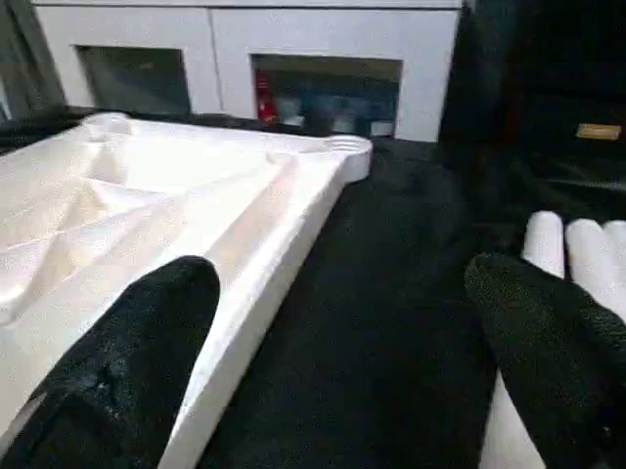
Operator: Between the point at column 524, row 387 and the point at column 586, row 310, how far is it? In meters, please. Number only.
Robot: 0.021
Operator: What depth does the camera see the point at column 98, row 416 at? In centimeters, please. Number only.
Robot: 5.6
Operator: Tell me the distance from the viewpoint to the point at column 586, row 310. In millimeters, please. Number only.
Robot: 70
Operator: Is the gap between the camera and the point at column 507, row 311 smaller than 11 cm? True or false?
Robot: true
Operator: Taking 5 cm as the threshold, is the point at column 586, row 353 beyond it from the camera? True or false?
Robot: true
